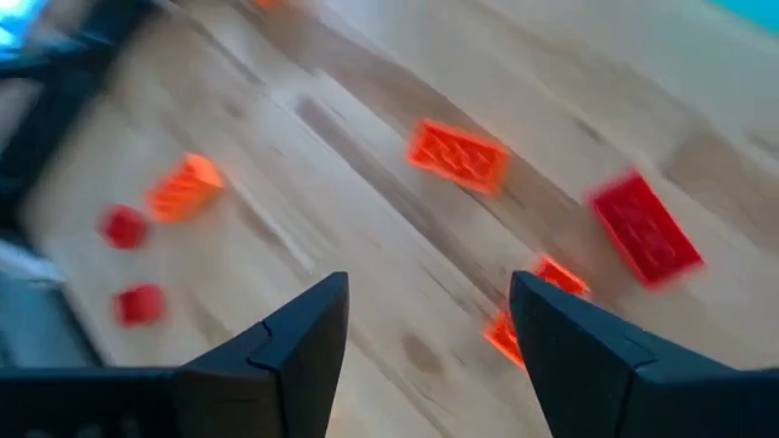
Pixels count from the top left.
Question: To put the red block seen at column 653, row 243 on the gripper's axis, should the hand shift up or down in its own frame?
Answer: down

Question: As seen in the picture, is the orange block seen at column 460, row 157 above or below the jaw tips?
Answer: above

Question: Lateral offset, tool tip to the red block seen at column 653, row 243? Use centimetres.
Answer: 13.6 centimetres to the right

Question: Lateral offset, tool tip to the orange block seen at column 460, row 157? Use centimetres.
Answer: 3.2 centimetres to the right

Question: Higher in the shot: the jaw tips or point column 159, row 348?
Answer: the jaw tips

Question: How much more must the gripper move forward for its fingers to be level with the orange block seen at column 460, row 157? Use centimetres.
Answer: 17.4 centimetres

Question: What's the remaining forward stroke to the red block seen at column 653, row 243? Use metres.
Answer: 0.111 metres

